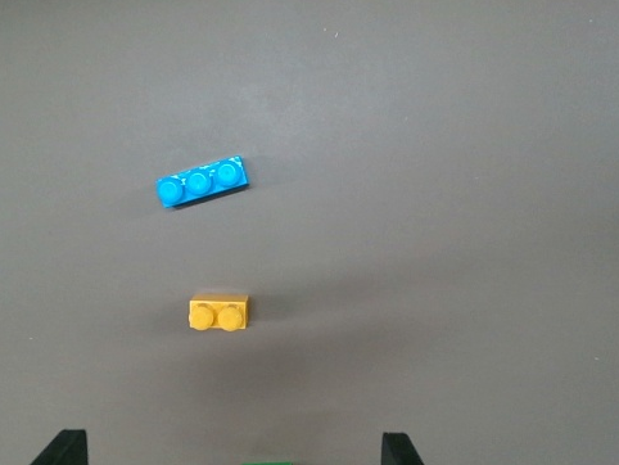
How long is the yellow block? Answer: 6.1cm.
